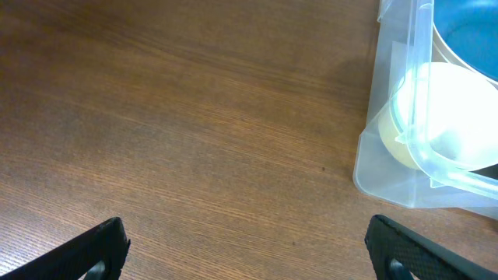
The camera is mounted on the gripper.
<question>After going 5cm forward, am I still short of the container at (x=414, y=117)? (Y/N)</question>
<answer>Y.</answer>
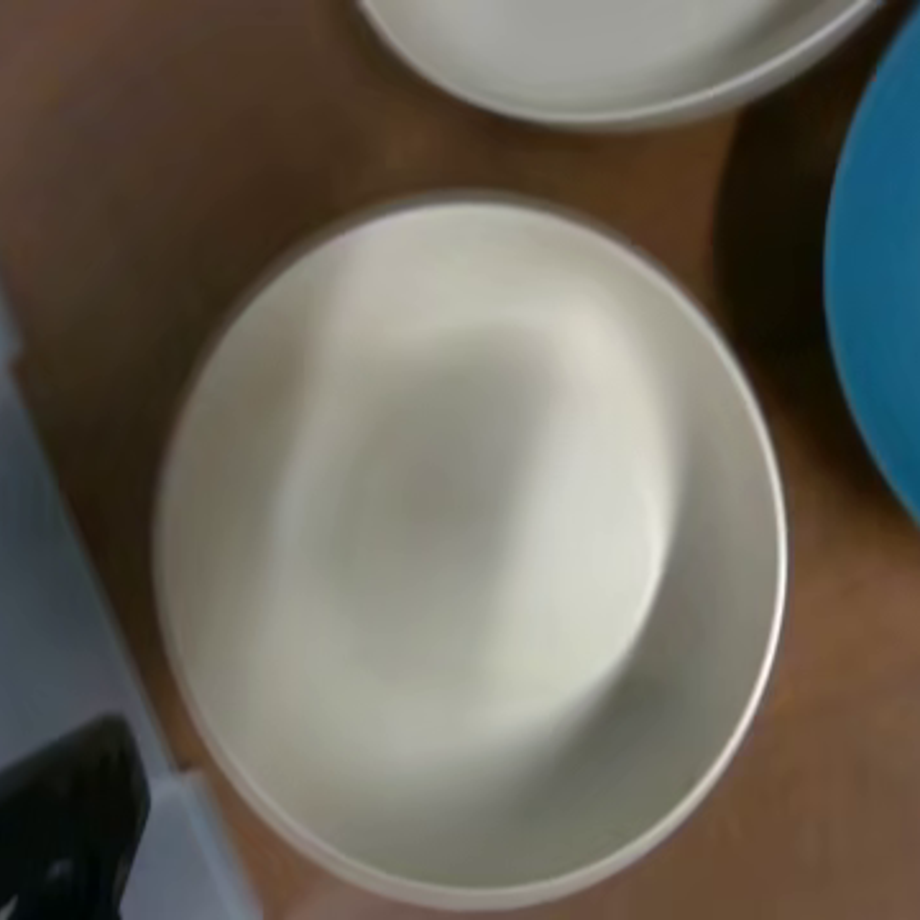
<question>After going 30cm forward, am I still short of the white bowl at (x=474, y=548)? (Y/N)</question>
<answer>N.</answer>
